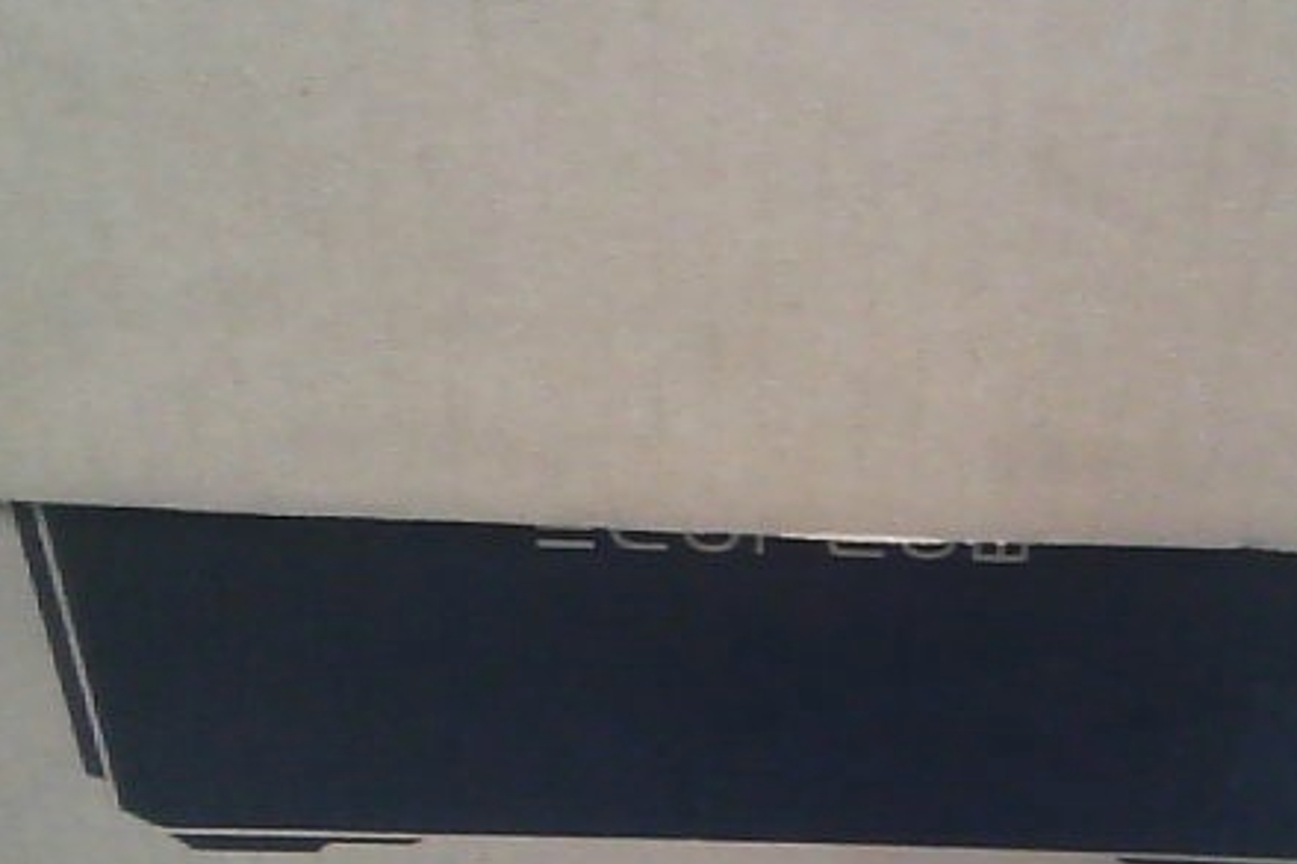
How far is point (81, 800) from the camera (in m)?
0.271
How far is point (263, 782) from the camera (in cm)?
27.0
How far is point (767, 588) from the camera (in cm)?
25.1
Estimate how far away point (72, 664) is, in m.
0.255
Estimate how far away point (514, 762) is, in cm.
26.7
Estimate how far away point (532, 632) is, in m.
0.253
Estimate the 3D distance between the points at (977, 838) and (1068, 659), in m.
0.044
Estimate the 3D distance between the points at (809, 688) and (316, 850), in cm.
10.2
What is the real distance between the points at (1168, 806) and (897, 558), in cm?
7.5
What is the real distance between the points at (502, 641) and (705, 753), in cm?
4.3
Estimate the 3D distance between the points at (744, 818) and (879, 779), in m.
0.027
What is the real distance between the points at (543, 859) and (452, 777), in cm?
2.5
